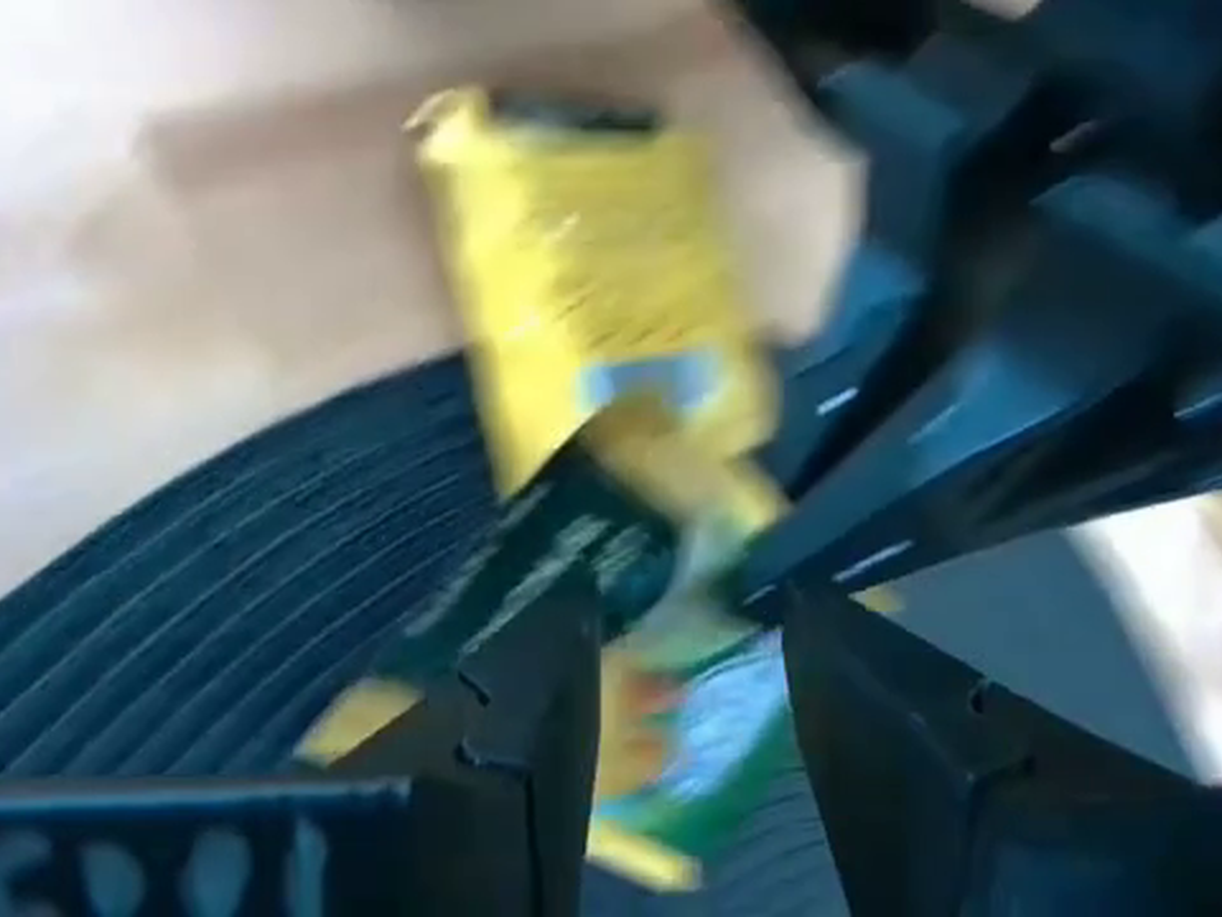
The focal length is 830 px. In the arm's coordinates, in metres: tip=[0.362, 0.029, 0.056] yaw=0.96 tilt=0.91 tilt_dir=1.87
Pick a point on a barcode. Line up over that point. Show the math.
Barcode: at (584, 266)
Spot straight below the gripper: (651, 620)
Error right in the image ≈ 0.002 m
Error up in the image ≈ 0.069 m
Image right, in the arm's axes = (cos(yaw), sin(yaw)) = (cos(0.96), sin(0.96)) = (0.574, 0.819)
Image up, in the arm's axes = (-sin(yaw), cos(yaw)) = (-0.819, 0.574)
Move = error right × image right + error up × image up = 0.002 × (0.574, 0.819) + 0.069 × (-0.819, 0.574) = (-0.055, 0.041) m
Target = tip + move = (0.362, 0.029) + (-0.055, 0.041) = (0.307, 0.070) m
Length of the move = √((-0.055)² + 0.041²) = 0.069 m
Lined up already (within 0.02 m)? 0.069 ≥ 0.02, so no
